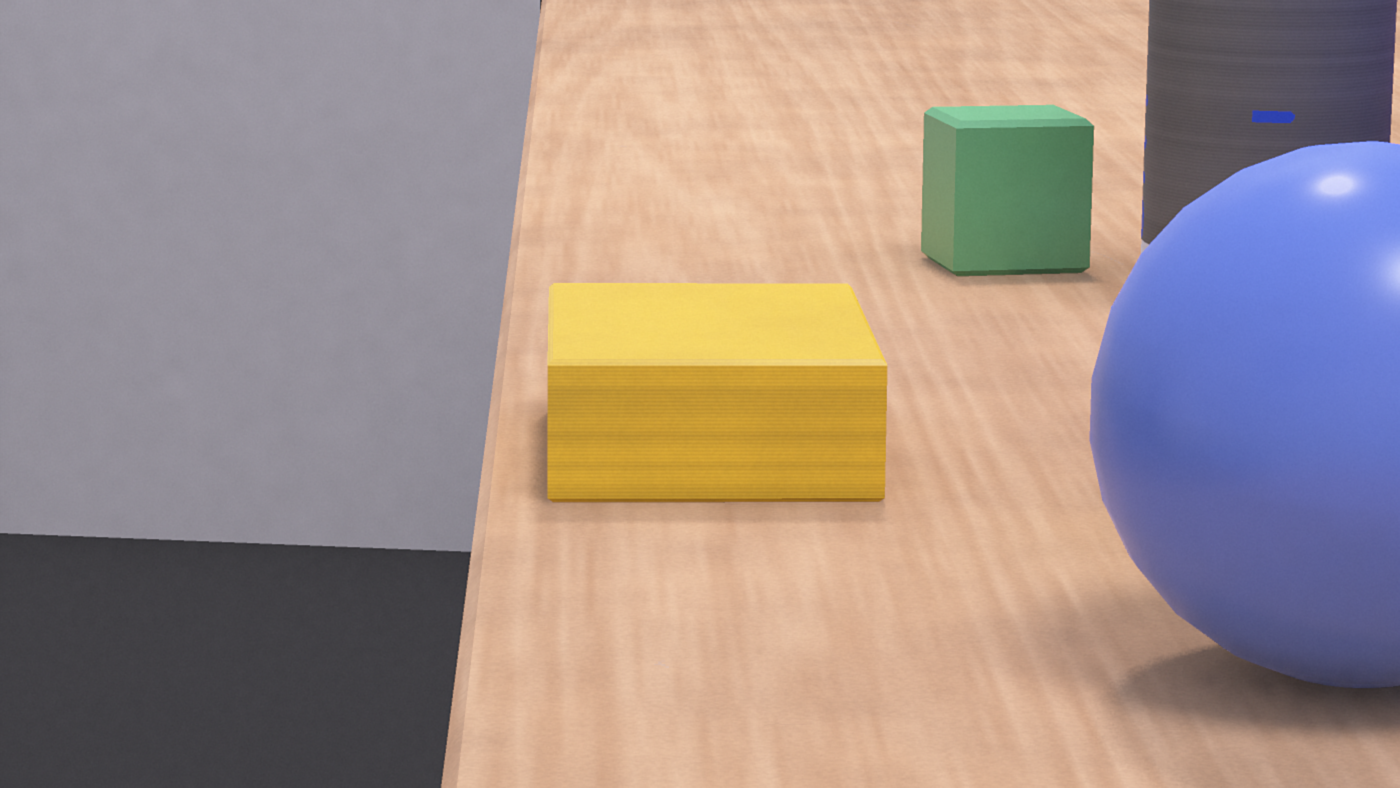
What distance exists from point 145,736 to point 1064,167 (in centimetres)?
241.9

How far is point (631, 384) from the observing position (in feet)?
1.714

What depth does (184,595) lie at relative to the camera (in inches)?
137.93

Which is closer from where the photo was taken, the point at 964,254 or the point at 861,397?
the point at 861,397

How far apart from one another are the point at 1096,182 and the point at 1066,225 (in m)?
0.132

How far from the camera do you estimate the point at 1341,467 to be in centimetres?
40.1

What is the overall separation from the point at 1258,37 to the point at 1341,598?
254mm

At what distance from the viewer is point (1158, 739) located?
414 mm

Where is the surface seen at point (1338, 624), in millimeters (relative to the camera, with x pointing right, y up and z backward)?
(74, -27, -411)

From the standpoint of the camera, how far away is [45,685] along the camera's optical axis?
10.485 ft

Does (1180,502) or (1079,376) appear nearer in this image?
(1180,502)

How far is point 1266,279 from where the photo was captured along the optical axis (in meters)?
0.408

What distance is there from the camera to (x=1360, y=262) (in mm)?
405

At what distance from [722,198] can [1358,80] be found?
0.207 meters

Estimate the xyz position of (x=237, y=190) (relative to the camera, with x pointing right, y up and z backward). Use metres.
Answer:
(-0.477, 0.210, -3.636)

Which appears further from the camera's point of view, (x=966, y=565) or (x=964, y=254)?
(x=964, y=254)

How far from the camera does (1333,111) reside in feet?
2.128
